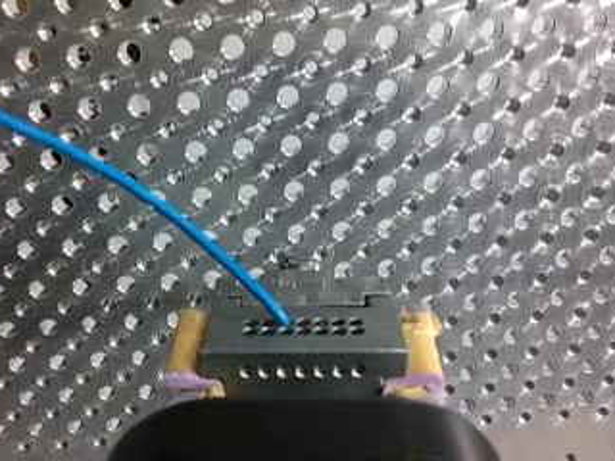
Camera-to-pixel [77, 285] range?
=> 26.3 cm.
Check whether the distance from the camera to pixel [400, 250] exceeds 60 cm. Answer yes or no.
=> No.
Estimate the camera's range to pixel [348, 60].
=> 23.1 cm.
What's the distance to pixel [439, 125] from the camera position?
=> 24.2 cm.
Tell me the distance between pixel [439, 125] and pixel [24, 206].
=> 18.1 cm.
